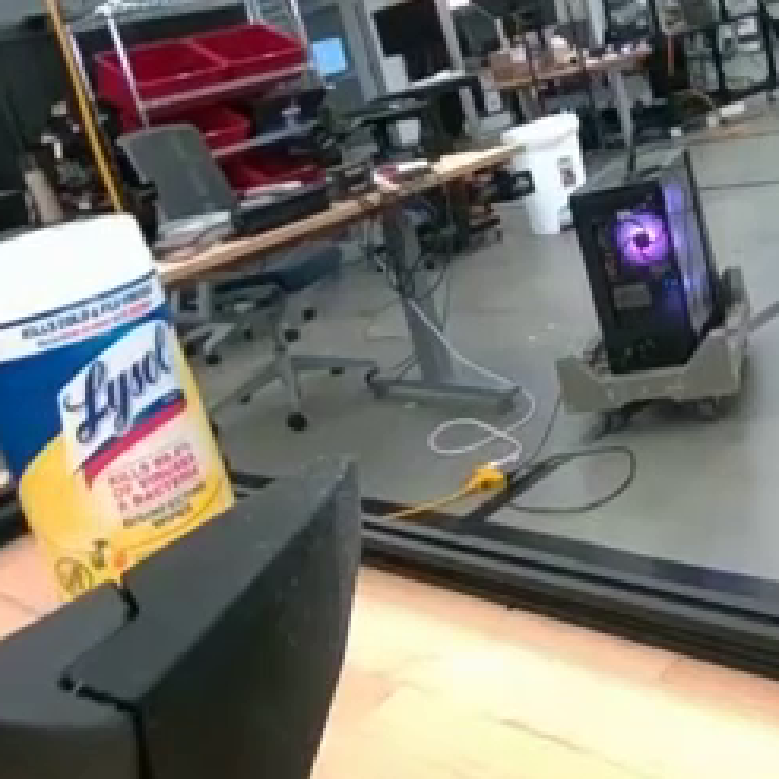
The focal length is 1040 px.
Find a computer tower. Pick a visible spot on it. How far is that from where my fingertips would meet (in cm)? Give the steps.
Where the fingertips would meet: pixel (610, 493), depth ~ 10.9 cm
Computer tower: pixel (641, 226), depth ~ 250.7 cm
Ahead = object depth - fingertip depth = 250.7 - 10.9 = 239.8 cm
Right of the fingertips ~ 30.8 cm
Down from the fingertips ~ -23.9 cm
Total distance = sqrt(ahead**2 + right**2 + down**2) = sqrt(239.8**2 + 30.8**2 + (-23.9)**2) = 242.9 cm
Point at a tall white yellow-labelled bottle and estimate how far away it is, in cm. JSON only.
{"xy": [49, 296], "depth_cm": 50.5}
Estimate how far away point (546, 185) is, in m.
4.03
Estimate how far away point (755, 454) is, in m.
2.35
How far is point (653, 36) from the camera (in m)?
4.77
